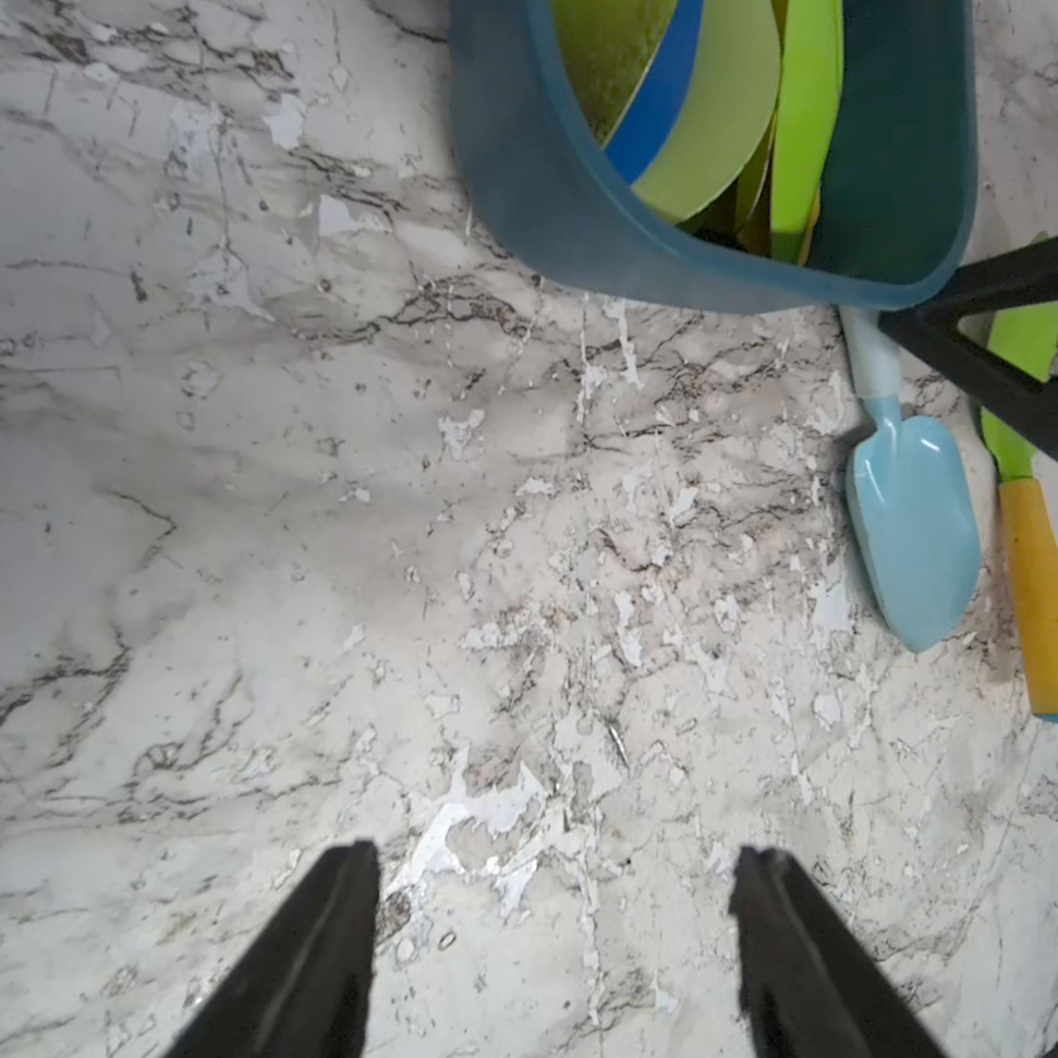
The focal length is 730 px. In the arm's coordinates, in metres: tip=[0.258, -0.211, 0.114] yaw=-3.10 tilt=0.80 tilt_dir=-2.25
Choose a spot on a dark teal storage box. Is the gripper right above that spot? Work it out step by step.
Dark teal storage box: at (561, 213)
Where the gripper would land: (316, 726)
Offset right in the picture ~ 0.039 m
Offset up in the picture ~ 0.113 m
Picture right, in the arm's axes = (cos(yaw), sin(yaw)) = (cos(-3.10), sin(-3.10)) = (-0.999, -0.042)
Picture up, in the arm's axes = (-sin(yaw), cos(yaw)) = (0.042, -0.999)
Move = offset right * picture right + offset up * picture up = 0.039 * (-0.999, -0.042) + 0.113 * (0.042, -0.999) = (-0.034, -0.115) m
Target = tip + move = (0.258, -0.211) + (-0.034, -0.115) = (0.224, -0.326) m
Distance to move = sqrt((-0.034)**2 + (-0.115)**2) = 0.120 m
Lined up (within 0.02 m)? 0.120 >= 0.02, so no
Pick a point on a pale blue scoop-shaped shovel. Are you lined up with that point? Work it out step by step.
Pale blue scoop-shaped shovel: at (910, 498)
Where the gripper would land: (316, 726)
Offset right in the picture ~ 0.233 m
Offset up in the picture ~ 0.059 m
Picture right, in the arm's axes = (cos(yaw), sin(yaw)) = (cos(-3.10), sin(-3.10)) = (-0.999, -0.042)
Picture up, in the arm's axes = (-sin(yaw), cos(yaw)) = (0.042, -0.999)
Move = offset right * picture right + offset up * picture up = 0.233 * (-0.999, -0.042) + 0.059 * (0.042, -0.999) = (-0.230, -0.069) m
Target = tip + move = (0.258, -0.211) + (-0.230, -0.069) = (0.028, -0.280) m
Distance to move = sqrt((-0.230)**2 + (-0.069)**2) = 0.240 m
Lined up (within 0.02 m)? 0.240 >= 0.02, so no
